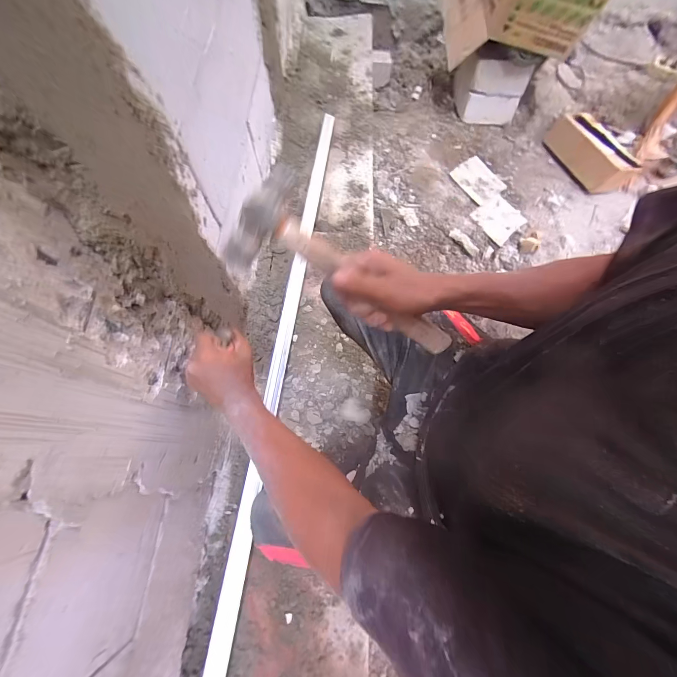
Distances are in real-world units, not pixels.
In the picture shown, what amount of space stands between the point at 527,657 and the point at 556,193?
1.359 m

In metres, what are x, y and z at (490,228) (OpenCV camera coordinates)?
(0.526, -0.381, 1.045)

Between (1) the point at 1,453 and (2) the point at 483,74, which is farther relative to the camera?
(2) the point at 483,74

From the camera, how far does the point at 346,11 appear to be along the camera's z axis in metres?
1.400

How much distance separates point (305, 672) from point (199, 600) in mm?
233

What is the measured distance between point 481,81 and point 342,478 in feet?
4.455

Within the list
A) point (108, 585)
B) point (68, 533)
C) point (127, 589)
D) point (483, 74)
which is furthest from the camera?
point (483, 74)

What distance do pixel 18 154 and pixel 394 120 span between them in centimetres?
128.0

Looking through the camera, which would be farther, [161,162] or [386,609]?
[161,162]

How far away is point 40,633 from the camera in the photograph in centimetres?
26.0

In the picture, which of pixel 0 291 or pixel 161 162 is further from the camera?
pixel 161 162

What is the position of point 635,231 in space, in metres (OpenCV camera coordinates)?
(0.319, -0.115, 0.324)

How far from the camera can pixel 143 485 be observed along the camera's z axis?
0.379 m

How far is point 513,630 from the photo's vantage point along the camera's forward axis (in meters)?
0.146

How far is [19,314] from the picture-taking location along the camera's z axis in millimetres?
222

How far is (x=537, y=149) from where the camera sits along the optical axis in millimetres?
1142

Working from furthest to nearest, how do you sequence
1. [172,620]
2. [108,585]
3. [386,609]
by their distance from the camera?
[172,620] > [108,585] > [386,609]

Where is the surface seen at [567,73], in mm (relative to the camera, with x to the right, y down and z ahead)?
(900, -1044, 1186)

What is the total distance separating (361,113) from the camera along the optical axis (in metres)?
1.138

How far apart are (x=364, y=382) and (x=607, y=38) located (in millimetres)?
1785

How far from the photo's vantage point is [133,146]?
1.066 feet

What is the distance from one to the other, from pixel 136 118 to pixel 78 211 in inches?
5.74

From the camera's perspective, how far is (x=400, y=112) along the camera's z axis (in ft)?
4.053
